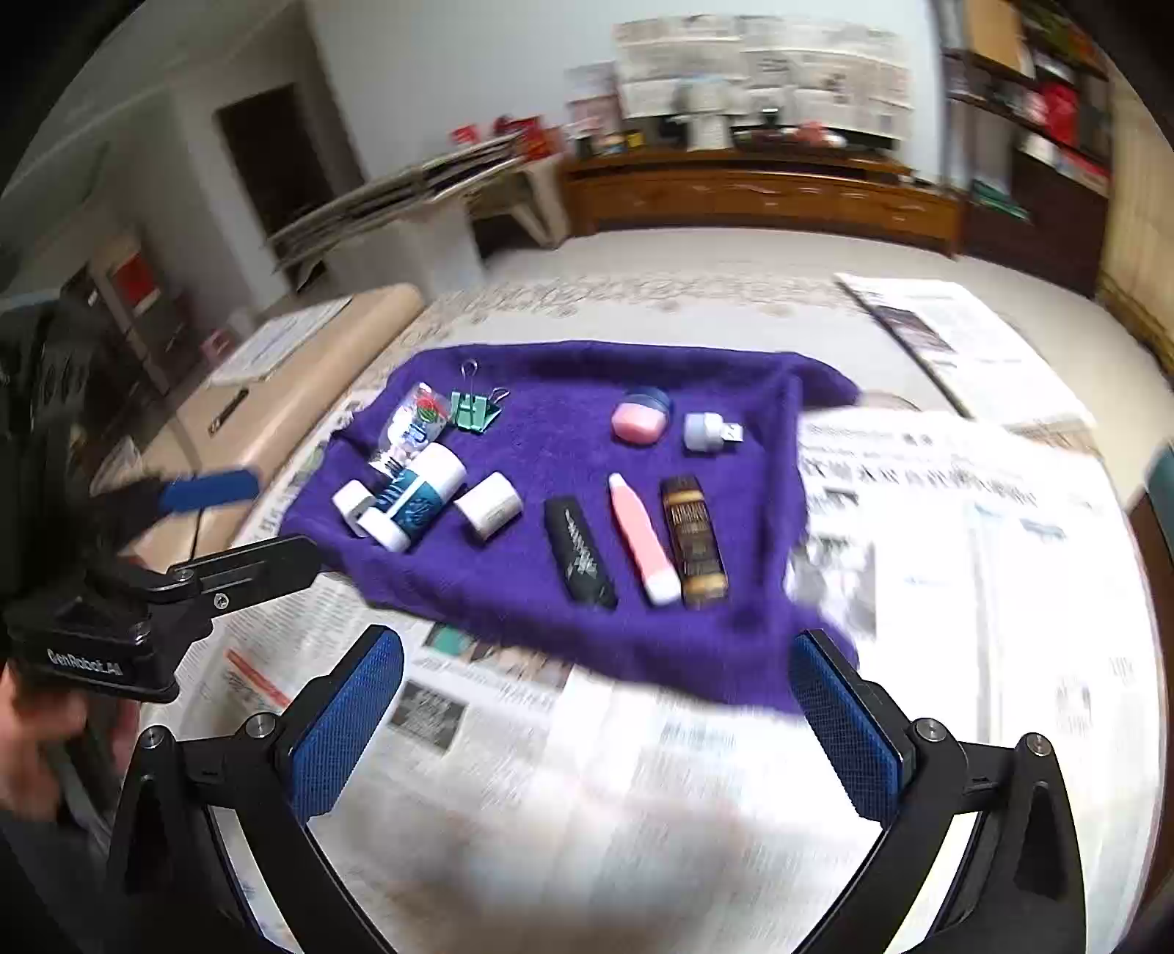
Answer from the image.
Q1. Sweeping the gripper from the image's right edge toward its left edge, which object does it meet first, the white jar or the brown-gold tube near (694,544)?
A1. the brown-gold tube

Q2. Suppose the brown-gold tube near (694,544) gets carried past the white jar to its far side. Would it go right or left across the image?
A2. left

